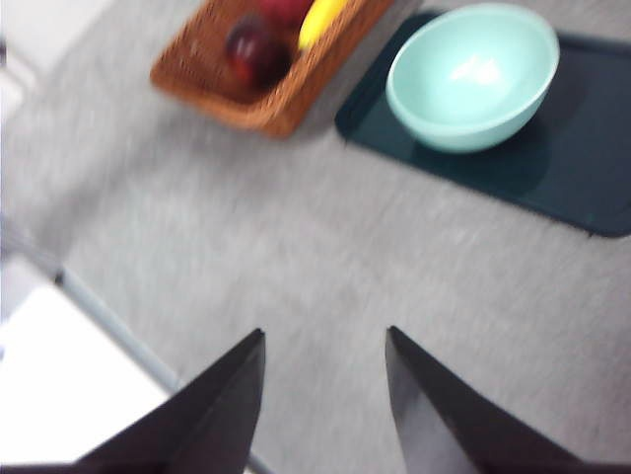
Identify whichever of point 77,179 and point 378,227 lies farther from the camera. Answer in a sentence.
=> Point 77,179 is deeper.
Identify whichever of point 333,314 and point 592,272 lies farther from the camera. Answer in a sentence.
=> Point 333,314 is deeper.
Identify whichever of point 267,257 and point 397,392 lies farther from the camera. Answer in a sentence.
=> Point 267,257 is deeper.
